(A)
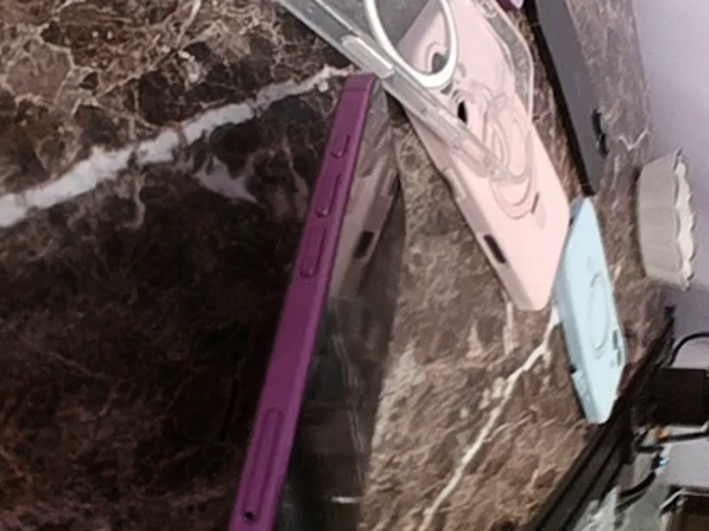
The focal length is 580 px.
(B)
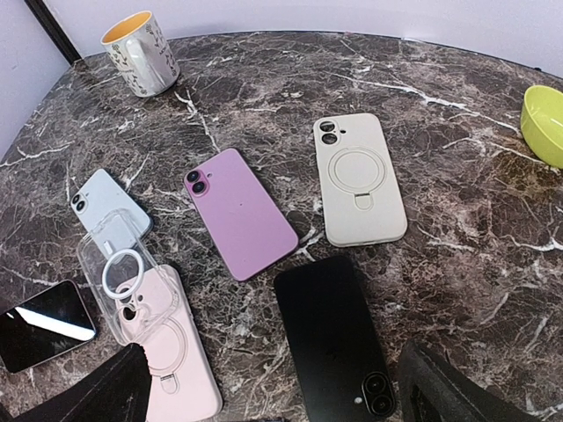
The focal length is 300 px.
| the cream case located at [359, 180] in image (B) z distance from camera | 0.28 meters |
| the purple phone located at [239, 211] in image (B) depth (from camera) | 0.30 meters |
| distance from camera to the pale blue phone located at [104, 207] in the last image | 0.33 meters |
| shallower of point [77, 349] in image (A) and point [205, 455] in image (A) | Point [77, 349] in image (A) |
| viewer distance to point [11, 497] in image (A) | 0.10 meters |
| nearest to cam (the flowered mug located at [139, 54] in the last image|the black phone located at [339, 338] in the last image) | The black phone |
